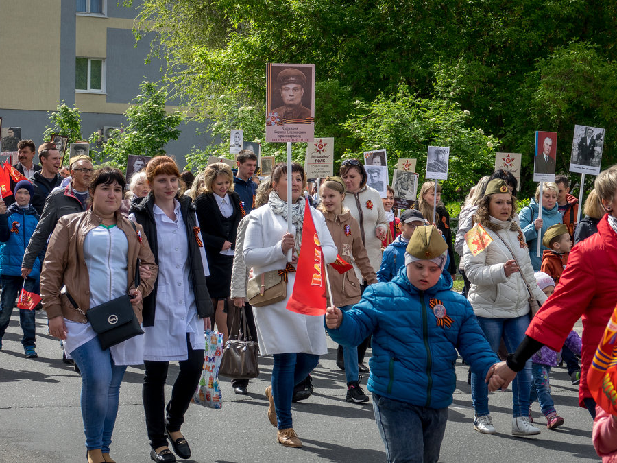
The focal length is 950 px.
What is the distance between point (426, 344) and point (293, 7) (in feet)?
82.7

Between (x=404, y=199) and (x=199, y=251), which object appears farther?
(x=404, y=199)

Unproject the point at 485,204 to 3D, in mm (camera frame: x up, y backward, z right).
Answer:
(212, -7537, 1398)

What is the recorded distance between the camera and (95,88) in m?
40.2

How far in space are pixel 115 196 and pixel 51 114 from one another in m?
24.3

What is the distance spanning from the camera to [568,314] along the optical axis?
4.40 metres

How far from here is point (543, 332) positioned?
441 cm

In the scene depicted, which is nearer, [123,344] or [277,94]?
[123,344]

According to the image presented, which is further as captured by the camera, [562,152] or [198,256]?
[562,152]

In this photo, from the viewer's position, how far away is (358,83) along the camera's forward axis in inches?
1139

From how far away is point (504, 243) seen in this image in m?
7.51

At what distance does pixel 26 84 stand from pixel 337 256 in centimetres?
3343

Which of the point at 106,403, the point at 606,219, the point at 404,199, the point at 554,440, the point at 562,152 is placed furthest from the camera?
the point at 562,152

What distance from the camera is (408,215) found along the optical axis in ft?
28.3

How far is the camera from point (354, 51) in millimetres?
28769

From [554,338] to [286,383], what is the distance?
110 inches

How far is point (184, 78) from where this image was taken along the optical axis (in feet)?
118

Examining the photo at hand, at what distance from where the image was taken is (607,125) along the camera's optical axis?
1079 inches

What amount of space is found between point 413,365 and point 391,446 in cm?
41

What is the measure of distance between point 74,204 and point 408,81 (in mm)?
21260

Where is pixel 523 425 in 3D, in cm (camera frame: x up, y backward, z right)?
(-149, -731, 165)

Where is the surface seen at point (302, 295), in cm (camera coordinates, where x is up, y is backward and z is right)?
(-35, -514, -3)

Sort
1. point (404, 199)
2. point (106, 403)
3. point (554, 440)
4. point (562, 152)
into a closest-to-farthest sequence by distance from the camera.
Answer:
point (106, 403), point (554, 440), point (404, 199), point (562, 152)
